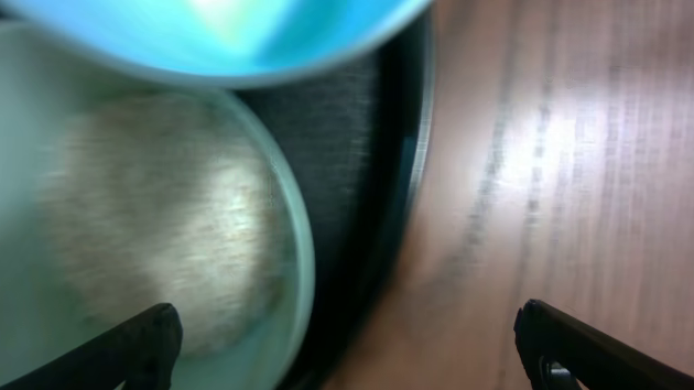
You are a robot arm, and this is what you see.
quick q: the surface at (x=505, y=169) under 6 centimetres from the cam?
No.
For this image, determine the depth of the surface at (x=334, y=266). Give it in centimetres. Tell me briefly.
13.7 centimetres or so.
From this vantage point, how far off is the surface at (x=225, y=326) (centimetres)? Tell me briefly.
The camera is 12.7 centimetres from the surface at (x=225, y=326).
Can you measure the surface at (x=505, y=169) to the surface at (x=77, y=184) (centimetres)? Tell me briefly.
My estimate is 15.7 centimetres.
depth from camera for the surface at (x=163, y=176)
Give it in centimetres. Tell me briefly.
It's roughly 12.4 centimetres from the lens.
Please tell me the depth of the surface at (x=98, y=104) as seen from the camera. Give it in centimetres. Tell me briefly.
12.1 centimetres.
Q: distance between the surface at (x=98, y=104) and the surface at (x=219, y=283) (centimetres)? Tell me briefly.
Just about 7.4 centimetres.
